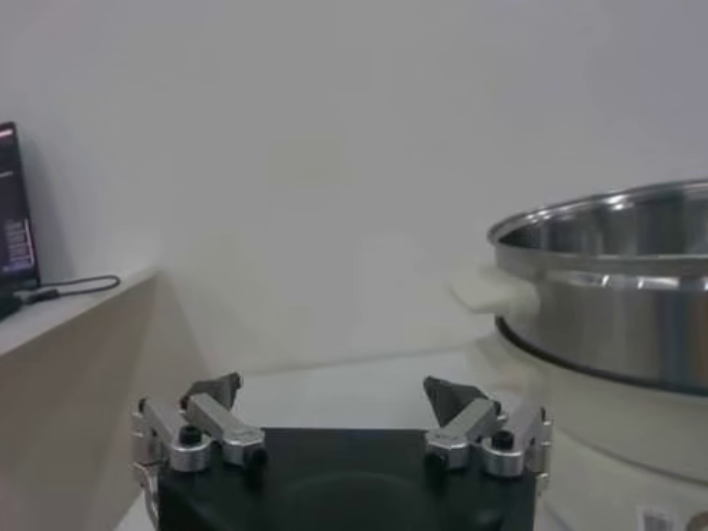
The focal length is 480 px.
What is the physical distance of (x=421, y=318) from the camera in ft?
2.37

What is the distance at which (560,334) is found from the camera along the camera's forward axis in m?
0.31

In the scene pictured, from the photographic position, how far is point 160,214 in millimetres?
722

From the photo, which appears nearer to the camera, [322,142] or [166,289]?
[322,142]

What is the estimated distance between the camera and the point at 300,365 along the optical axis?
2.455ft

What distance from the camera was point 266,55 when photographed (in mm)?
670

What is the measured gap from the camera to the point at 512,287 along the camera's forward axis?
332mm

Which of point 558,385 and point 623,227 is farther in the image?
point 623,227

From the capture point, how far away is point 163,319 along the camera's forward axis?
2.474 feet

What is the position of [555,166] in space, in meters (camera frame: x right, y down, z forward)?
(0.273, -0.134, 0.669)

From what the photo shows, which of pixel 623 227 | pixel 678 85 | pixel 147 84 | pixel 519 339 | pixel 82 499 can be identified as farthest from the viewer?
pixel 82 499

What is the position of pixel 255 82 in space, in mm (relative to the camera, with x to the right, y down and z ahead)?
(-143, -264, 678)

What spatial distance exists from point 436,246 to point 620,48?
1.125 ft

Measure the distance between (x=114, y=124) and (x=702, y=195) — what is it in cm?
74.3

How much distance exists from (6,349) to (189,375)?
36.1 cm

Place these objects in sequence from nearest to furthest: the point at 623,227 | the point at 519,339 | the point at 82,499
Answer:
the point at 519,339
the point at 623,227
the point at 82,499

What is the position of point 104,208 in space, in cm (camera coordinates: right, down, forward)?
(-40.0, -9.1, 72.7)

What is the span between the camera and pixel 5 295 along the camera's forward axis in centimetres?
53.0

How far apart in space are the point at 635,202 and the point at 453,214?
255mm

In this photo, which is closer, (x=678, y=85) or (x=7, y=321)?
(x=7, y=321)

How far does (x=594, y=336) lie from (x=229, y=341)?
1.899ft

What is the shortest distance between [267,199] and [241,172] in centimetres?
5.7

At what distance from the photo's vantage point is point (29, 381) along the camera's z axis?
2.602ft
